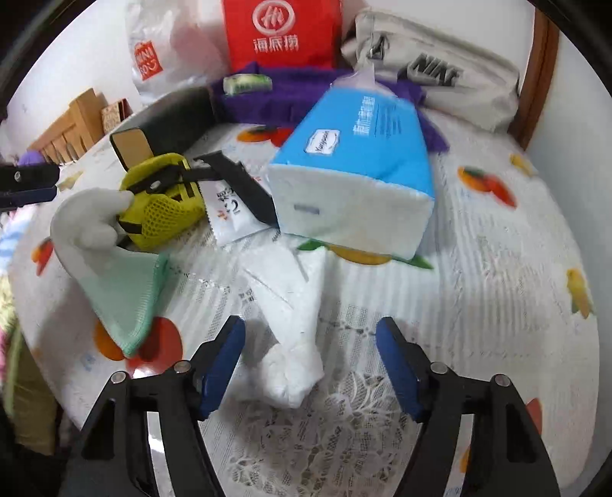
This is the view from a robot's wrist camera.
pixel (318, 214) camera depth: 13.0 cm.
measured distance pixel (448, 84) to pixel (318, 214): 38.2 cm.
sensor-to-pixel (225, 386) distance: 8.0 cm.
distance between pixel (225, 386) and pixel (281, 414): 3.3 cm.
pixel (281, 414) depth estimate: 9.4 cm.
